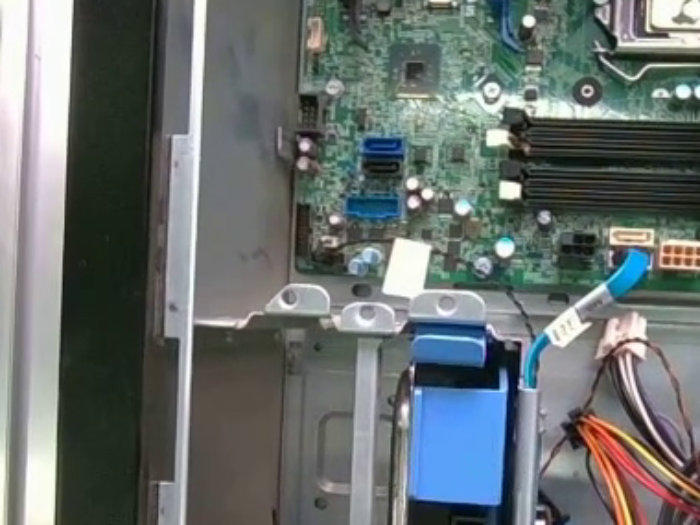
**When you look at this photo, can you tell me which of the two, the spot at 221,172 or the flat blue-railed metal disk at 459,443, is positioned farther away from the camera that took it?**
spot at 221,172

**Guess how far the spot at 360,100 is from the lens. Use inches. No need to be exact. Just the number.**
13

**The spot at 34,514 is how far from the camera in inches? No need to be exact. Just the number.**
14

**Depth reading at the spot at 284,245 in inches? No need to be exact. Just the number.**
13

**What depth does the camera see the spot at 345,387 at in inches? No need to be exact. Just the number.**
13

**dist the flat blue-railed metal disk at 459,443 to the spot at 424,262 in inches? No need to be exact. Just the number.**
4

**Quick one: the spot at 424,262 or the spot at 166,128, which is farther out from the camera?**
spot at 424,262

